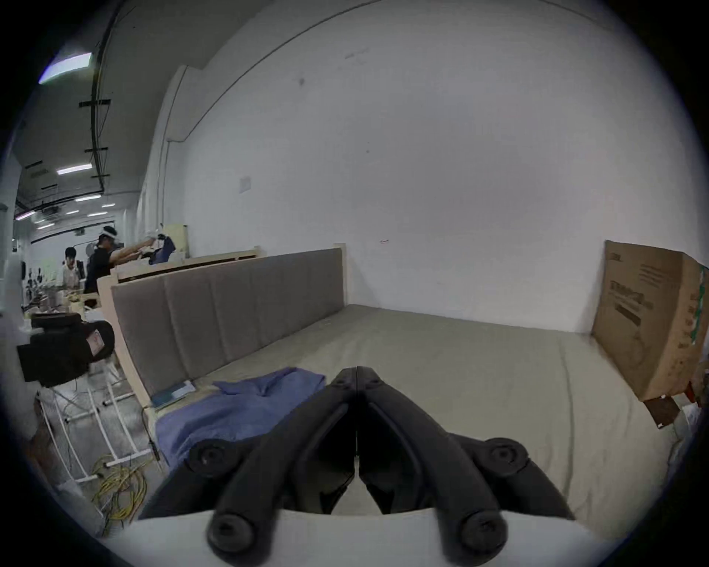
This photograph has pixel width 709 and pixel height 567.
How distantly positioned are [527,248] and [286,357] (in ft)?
3.794

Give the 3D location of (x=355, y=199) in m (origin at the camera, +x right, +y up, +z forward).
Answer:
(0.004, 0.496, 1.175)

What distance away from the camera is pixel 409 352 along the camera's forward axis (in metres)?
0.724

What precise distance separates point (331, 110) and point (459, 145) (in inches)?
34.75

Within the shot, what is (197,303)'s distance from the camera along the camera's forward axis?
537 mm

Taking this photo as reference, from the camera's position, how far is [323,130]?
45.84 inches

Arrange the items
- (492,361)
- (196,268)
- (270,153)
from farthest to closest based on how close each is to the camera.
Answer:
(270,153) → (492,361) → (196,268)

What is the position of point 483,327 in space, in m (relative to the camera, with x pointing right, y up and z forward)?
(0.617, -0.209, 0.871)

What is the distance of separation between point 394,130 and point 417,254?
71.7cm

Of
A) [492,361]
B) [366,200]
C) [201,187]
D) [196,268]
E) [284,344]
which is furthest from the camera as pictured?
[201,187]

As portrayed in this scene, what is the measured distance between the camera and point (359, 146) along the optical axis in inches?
42.48

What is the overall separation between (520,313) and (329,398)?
1.138 meters

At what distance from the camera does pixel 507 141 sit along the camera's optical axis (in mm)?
680

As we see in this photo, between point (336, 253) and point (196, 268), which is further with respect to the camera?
point (336, 253)

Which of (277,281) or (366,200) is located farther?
(366,200)

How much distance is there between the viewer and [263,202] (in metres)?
1.579

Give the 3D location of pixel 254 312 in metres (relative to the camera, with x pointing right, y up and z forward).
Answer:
(-0.379, -0.109, 0.734)

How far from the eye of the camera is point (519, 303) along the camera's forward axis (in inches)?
32.79

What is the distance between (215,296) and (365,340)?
1.927ft

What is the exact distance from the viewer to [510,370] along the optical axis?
537mm

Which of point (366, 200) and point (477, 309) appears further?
point (366, 200)

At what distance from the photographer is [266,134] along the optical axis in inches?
56.15

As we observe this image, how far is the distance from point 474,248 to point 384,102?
0.986 meters
